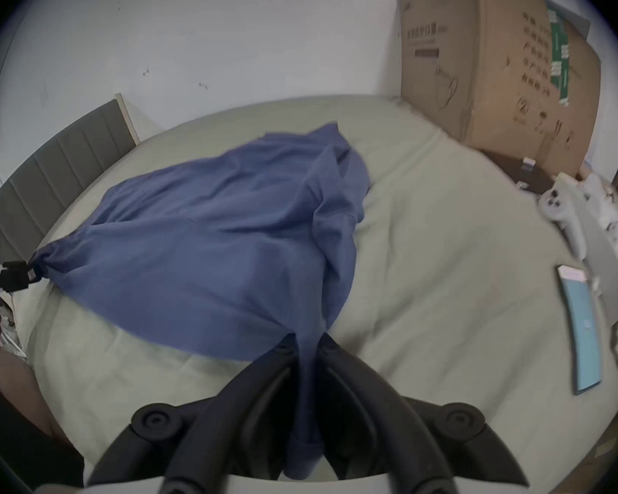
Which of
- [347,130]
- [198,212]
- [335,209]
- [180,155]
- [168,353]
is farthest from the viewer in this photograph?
[180,155]

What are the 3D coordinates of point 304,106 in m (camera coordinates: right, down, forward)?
(-0.012, -0.480, 0.619)

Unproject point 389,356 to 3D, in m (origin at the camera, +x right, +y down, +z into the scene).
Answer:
(0.057, 0.077, 0.128)

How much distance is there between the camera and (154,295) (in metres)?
0.17

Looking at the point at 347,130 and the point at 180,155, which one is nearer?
the point at 347,130

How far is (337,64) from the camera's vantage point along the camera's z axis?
683 mm

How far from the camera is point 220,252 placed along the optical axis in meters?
0.19

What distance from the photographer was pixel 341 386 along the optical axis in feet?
0.21

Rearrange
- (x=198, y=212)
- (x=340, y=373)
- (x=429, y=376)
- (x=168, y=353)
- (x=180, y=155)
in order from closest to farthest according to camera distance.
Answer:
(x=340, y=373)
(x=429, y=376)
(x=168, y=353)
(x=198, y=212)
(x=180, y=155)

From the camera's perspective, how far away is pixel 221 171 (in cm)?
30.8

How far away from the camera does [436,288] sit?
0.516 feet

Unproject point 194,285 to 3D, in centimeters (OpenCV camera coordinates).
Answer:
(-10.5, 3.5, 17.3)

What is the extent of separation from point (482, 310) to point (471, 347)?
0.04 m

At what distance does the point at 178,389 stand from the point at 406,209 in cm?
28.4

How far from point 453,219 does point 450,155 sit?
20.2 cm

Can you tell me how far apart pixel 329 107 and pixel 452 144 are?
406 mm

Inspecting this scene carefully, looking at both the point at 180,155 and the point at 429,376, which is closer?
the point at 429,376

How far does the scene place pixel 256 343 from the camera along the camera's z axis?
0.14 metres

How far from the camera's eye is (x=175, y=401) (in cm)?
11.3

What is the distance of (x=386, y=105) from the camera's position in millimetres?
585

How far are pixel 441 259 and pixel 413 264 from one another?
3.1 cm

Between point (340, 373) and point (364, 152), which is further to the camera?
point (364, 152)

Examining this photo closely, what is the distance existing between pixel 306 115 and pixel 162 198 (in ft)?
1.43
